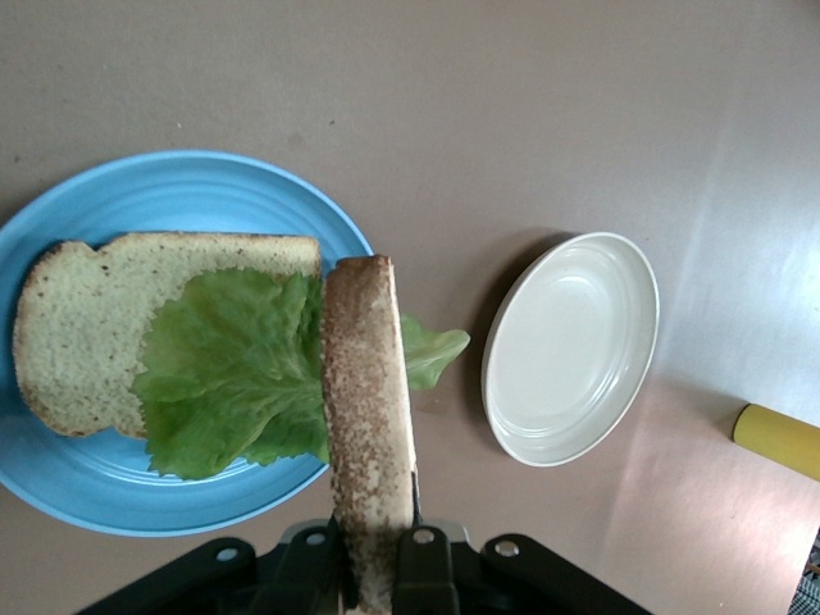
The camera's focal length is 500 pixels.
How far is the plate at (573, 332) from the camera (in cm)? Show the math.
Actual size ≈ 19.8 cm
Edges: (514, 458), (624, 239)
Size in pixels = sqrt((624 - 514)^2 + (458 - 239)^2) = 245 px
Distance = focal length * actual size / size in pixels = 500 * 19.8 / 245 = 40.4 cm
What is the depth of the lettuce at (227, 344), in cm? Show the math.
Actual size ≈ 9.0 cm
Edges: (224, 271), (232, 460)
Size in pixels = sqrt((232 - 224)^2 + (460 - 271)^2) = 189 px
Distance = focal length * actual size / size in pixels = 500 * 9.0 / 189 = 23.8 cm
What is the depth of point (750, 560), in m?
0.843
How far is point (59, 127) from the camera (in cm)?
21.5
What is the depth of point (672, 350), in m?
0.528
